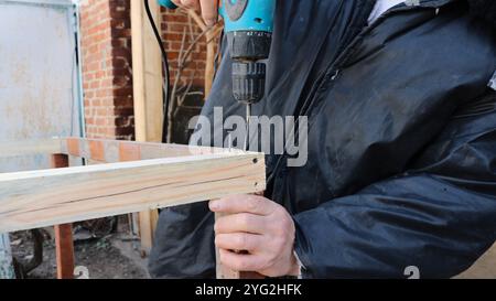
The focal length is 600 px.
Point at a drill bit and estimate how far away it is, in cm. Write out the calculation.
Position in the image: (247, 126)
Edges: (246, 150), (248, 104)
Size in the image = √((248 - 246)² + (150 - 104)²) = 46 px
Actual size ≈ 6.7 cm
Distance from the camera = focal length × actual size / size in the image = 600 × 6.7 / 46 = 87.4 cm
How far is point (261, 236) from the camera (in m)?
0.768
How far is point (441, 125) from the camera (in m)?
0.830
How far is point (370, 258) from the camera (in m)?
0.804
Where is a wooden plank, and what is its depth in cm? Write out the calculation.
Position in the image: (130, 150)
Edges: (60, 148), (240, 152)
Size in the image = √((240 - 60)² + (152 - 148)²) = 180 px
Actual size ≈ 29.2 cm
Distance from the camera = focal length × actual size / size in the image = 600 × 29.2 / 180 = 97.3 cm
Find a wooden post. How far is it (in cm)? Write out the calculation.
Position in the image: (63, 234)
Edges: (60, 154), (66, 278)
Size in the image = √((66 - 60)² + (278 - 154)²) = 124 px
Actual size ≈ 24.0 cm
Distance from the camera = focal length × actual size / size in the image = 600 × 24.0 / 124 = 116.1 cm
